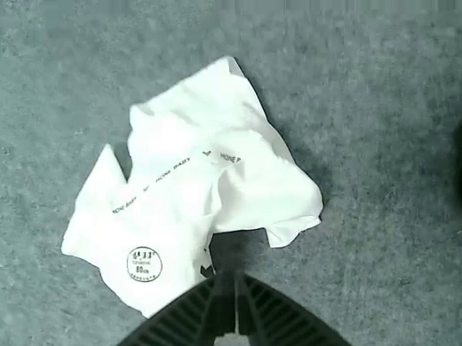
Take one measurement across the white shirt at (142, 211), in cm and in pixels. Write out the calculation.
Actual span ≈ 18.1 cm
Edge pixels: (64, 253), (281, 137)
Apparent span = √((281 - 64)² + (253 - 137)²) = 246 px
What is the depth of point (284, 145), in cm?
29.8
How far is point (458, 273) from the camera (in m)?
0.274
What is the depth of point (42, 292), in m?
0.341
